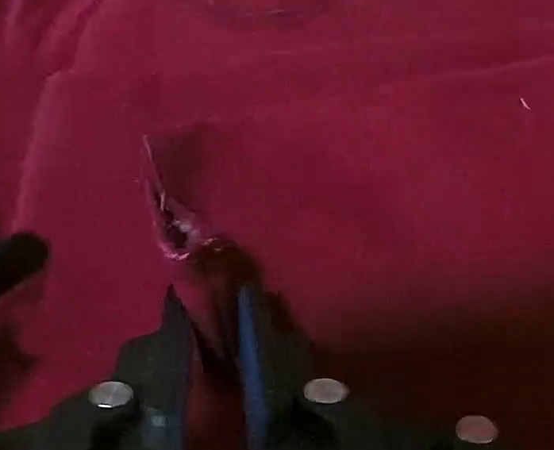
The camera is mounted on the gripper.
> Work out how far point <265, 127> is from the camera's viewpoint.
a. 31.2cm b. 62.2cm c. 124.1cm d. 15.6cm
d
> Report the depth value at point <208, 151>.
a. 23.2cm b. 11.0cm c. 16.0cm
c
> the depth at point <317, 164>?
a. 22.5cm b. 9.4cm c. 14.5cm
c
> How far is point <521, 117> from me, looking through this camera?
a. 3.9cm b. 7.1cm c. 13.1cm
c
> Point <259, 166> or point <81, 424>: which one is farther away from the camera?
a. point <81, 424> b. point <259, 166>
b
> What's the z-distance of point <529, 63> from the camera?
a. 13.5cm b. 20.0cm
a
